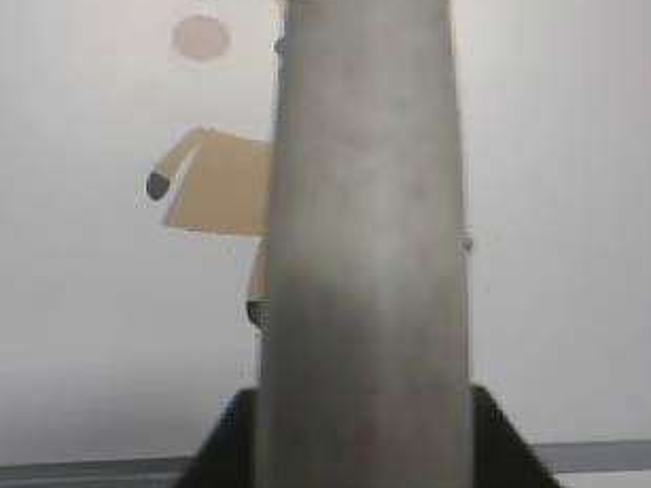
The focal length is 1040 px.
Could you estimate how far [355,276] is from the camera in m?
0.083

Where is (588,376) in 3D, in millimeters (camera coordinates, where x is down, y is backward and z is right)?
(34, -260, 66)

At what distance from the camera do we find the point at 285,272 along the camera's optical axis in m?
0.087

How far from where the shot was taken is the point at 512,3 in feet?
0.842

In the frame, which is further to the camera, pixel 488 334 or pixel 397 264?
pixel 488 334

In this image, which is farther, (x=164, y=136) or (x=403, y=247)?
(x=164, y=136)

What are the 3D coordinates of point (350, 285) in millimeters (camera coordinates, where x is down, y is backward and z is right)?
(3, -83, 2)

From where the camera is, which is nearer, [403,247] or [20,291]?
[403,247]

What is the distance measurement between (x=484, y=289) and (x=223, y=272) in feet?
0.212

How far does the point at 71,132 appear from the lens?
0.249 metres

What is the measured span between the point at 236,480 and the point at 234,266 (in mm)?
159

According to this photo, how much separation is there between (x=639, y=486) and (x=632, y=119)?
95 mm

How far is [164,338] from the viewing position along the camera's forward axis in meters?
0.252

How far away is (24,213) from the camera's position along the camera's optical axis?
0.249 meters

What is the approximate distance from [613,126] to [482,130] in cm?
3.4

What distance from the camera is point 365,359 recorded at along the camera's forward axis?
8.3cm

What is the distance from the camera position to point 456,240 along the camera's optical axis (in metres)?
0.089

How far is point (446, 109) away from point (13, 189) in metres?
0.179

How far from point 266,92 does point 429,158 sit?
0.556 ft

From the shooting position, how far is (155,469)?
252mm

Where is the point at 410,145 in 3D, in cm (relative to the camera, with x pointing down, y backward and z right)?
(-0.8, -8.6, 0.7)
